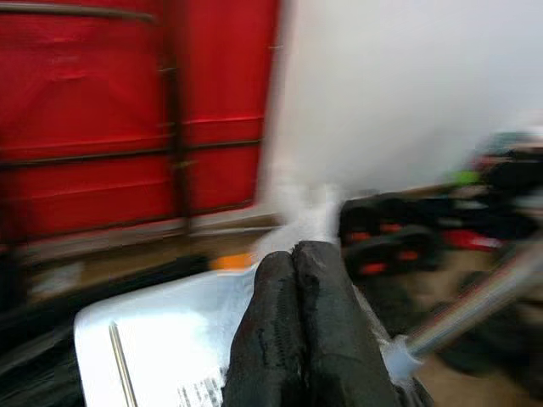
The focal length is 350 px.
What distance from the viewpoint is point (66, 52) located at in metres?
0.64

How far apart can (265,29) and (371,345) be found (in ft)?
2.66

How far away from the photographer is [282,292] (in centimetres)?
7.5

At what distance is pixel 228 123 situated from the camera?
2.824ft

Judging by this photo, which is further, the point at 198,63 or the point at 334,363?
the point at 198,63

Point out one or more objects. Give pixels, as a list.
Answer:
- white panel [161,340]

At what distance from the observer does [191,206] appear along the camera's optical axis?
904mm

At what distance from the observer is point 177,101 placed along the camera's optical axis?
74.4cm

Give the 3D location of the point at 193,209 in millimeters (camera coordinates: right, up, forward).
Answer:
(-216, -17, 913)

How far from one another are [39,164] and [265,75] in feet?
1.79

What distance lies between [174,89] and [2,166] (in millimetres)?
395

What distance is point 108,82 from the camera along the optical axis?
70.5cm

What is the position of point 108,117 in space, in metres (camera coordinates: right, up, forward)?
(-0.362, 0.187, 0.747)

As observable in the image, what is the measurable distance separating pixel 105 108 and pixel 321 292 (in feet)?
2.59

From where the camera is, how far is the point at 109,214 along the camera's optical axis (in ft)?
2.88

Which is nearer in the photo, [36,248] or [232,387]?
[232,387]

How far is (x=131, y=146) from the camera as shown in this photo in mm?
798

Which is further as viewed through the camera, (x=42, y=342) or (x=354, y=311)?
(x=42, y=342)
